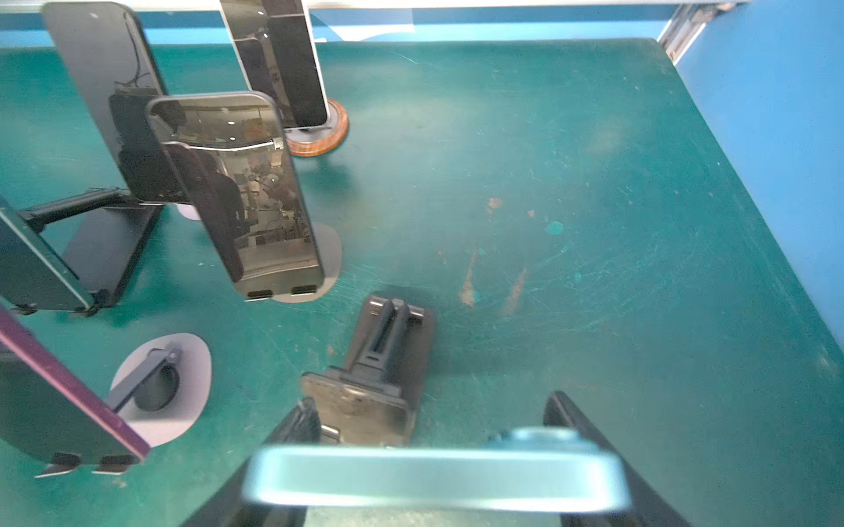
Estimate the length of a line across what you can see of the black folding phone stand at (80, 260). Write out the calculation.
Physical size ≈ 10.3 cm
Edge pixels: (80, 194), (80, 314)
Size in the image = 314 - 194 = 120 px
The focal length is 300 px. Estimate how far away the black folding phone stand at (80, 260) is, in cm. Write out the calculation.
Depth = focal length * physical size / size in the image = 300 * 10.3 / 120 = 25.8 cm
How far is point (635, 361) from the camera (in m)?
0.262
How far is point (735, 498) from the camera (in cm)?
22.2
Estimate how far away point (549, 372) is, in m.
0.259
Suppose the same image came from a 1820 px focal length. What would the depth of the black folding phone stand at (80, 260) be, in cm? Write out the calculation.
Depth = focal length * physical size / size in the image = 1820 * 10.3 / 120 = 156.2 cm
